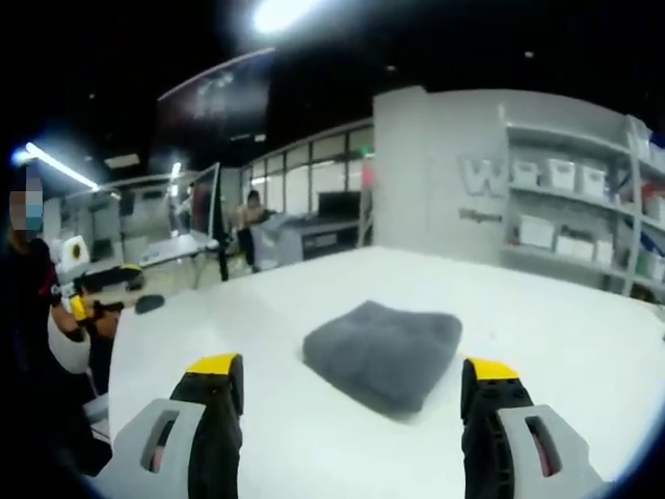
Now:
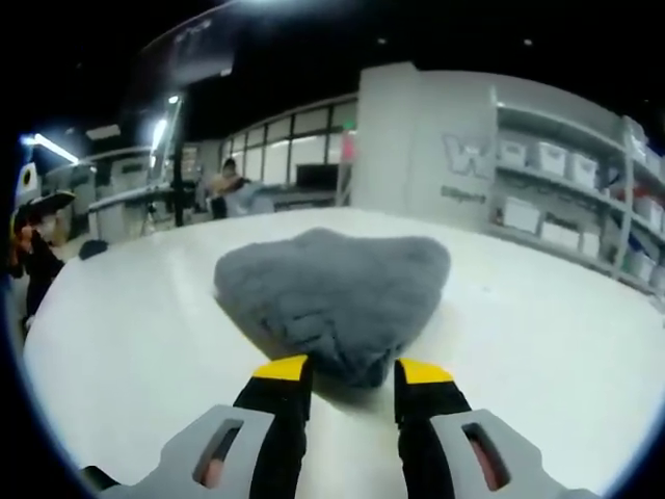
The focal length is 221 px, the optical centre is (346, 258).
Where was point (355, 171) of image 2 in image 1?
[376, 200]
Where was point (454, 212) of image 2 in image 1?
[473, 234]
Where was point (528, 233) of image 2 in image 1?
[544, 249]
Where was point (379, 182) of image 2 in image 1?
[400, 209]
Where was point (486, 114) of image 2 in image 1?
[497, 134]
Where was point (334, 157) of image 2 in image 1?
[354, 184]
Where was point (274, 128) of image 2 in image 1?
[293, 155]
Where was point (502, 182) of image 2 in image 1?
[516, 201]
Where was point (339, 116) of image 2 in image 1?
[355, 142]
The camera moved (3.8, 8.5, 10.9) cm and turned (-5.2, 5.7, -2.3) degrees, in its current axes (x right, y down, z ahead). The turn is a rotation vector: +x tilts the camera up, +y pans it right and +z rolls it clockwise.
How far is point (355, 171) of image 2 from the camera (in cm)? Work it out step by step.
Same point in image 1: (376, 200)
Lens distortion: small
Corrected for the turn = (376, 200) rotated by (5.2, -5.7, 2.3) degrees = (357, 179)
Parallax in y = 179 - 171 = 8 px, too small to triangulate
Estimated depth: about 266.2 cm
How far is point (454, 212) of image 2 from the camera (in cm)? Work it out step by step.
Same point in image 1: (473, 234)
Lens distortion: too large to triangulate
Estimated depth: about 226.2 cm
